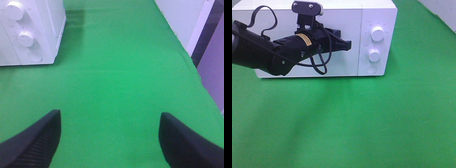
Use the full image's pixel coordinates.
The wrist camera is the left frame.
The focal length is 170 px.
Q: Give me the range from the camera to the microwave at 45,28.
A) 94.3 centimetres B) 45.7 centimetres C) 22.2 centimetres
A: B
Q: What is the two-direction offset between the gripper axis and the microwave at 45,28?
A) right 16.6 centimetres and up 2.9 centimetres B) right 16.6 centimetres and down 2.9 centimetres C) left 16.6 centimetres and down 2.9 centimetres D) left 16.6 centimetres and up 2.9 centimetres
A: D
